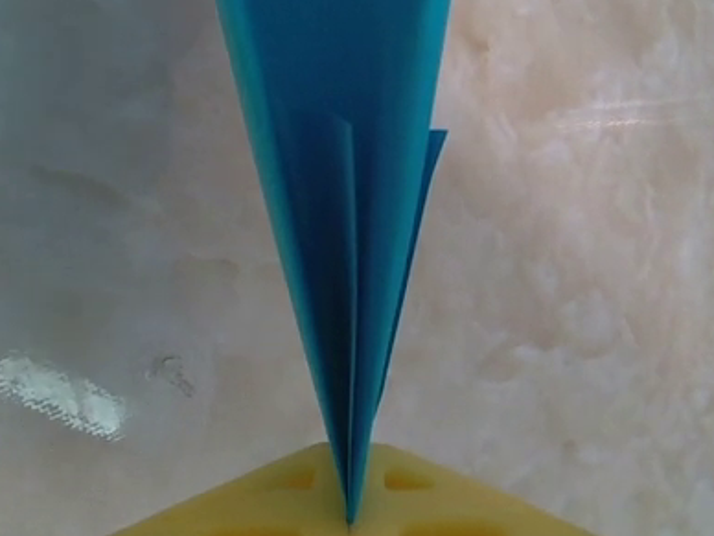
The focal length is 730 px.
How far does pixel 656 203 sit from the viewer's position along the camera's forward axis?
1.227 ft

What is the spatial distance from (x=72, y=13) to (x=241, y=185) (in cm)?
6.0

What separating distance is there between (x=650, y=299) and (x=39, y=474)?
12.14 inches

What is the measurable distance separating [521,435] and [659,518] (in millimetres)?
155

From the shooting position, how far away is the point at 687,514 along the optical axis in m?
0.429

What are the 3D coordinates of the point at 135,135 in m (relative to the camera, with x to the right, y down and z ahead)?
(-0.053, -0.032, 0.170)

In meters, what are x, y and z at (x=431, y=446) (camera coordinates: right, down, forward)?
(0.026, 0.062, 0.258)

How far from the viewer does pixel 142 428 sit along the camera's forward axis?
0.585 feet

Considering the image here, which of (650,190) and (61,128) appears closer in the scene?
(61,128)

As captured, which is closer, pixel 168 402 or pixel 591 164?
pixel 168 402

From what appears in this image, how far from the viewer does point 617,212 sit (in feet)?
1.127

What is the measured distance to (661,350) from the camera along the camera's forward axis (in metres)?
0.390

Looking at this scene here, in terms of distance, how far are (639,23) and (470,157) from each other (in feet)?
0.502

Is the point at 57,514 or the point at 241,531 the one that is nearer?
the point at 241,531

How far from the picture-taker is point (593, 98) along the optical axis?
321mm

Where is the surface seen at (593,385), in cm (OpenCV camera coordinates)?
(10.8, 5.3, 33.8)

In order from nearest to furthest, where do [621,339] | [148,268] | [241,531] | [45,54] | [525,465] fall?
[241,531], [45,54], [148,268], [525,465], [621,339]

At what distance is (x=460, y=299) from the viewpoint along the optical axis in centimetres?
26.3

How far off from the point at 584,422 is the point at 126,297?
0.234 meters

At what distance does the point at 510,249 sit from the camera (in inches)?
11.17

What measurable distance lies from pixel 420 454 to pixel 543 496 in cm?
8.8

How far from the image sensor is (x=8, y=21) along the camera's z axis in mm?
147

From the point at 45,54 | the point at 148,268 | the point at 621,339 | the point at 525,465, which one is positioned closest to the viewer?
the point at 45,54
